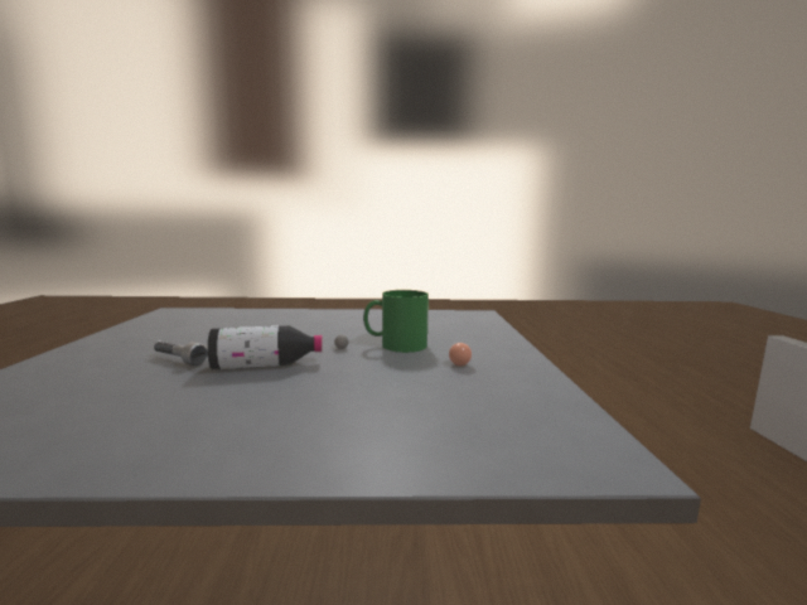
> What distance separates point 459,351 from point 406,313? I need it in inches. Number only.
5.1
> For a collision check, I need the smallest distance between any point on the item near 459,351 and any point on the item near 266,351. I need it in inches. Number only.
8.6
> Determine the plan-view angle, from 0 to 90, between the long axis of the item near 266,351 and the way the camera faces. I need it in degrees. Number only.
77
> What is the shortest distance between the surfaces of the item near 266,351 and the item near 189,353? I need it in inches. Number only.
0.6
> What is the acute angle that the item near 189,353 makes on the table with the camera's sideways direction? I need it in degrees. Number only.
25
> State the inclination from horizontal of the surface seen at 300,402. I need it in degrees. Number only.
0
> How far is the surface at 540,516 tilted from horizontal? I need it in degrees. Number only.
90
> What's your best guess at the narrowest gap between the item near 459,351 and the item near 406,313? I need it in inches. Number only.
3.2
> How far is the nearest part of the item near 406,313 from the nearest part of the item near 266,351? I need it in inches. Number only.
4.1
